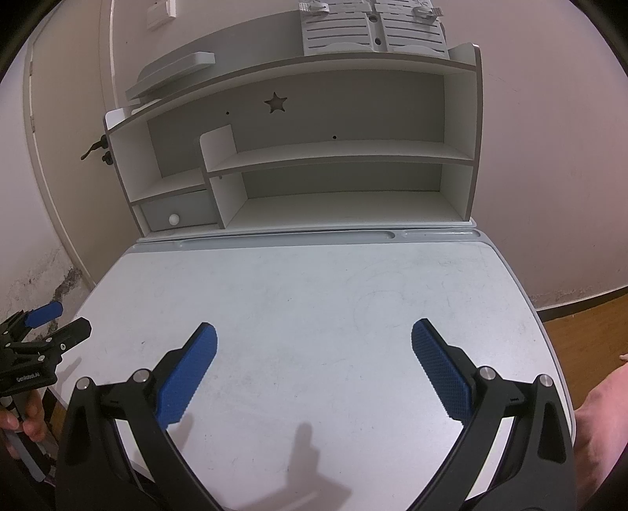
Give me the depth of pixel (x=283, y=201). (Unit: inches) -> 21.0 inches.
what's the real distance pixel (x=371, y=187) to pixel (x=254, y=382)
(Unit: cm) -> 46.5 centimeters.
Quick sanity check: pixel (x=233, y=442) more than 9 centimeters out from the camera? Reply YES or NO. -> YES.
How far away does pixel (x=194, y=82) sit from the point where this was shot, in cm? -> 39.0 centimeters.
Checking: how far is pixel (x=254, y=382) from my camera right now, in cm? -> 20.7 centimeters.
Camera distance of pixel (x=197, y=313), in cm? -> 28.7 centimeters.
